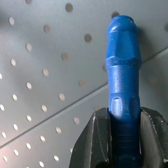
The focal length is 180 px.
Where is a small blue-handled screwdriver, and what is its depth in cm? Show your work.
Position in the image: (123, 79)
Endpoints: (108, 94), (138, 93)
Span in the image = sqrt((138 - 108)^2 + (94 - 93)^2) = 30 px
True span: about 1.6 cm
Depth = focal length * true span / span in the image = 180 * 1.6 / 30 = 9.6 cm
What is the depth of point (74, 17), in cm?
12.3
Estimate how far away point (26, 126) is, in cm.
18.1
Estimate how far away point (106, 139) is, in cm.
7.1
